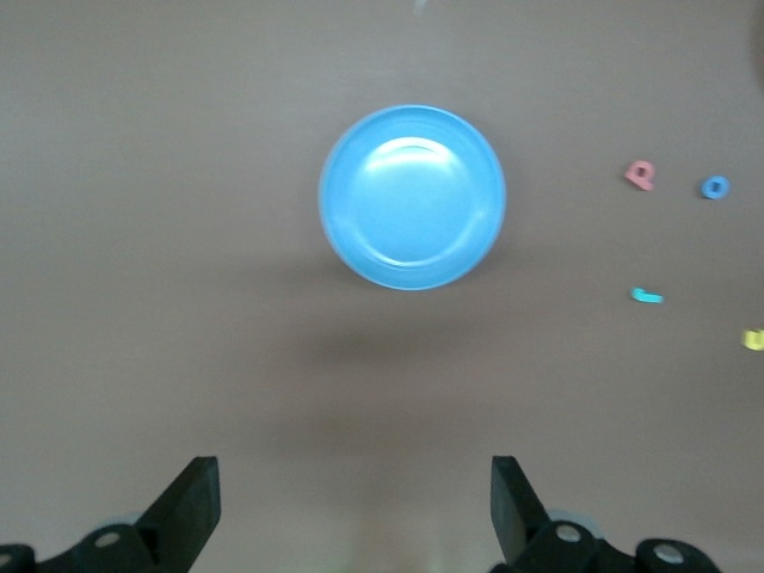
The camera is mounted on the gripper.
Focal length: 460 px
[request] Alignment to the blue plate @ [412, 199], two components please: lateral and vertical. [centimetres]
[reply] right by 3.9; up by 13.3
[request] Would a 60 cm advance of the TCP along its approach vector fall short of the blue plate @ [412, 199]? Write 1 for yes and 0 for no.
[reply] 0
